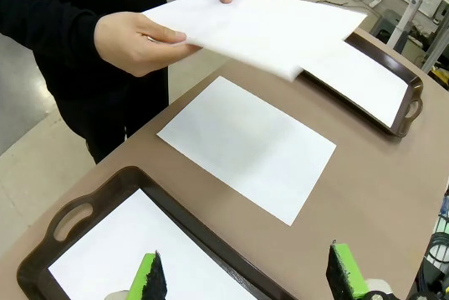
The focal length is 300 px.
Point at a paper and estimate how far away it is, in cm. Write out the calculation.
Location: (262, 152)
Opposite edges: (189, 104), (313, 186)
Size in the image = √((313 − 189)² + (186 − 104)²) = 149 px
Physical size ≈ 29.6 cm
Depth = focal length × physical size / size in the image = 300 × 29.6 / 149 = 59.6 cm
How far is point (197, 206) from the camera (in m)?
0.50
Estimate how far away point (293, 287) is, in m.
0.45
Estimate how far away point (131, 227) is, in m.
0.47
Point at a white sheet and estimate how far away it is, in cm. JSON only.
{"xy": [345, 69], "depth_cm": 72.1}
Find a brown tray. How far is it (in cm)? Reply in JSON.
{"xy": [410, 107], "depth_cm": 68.5}
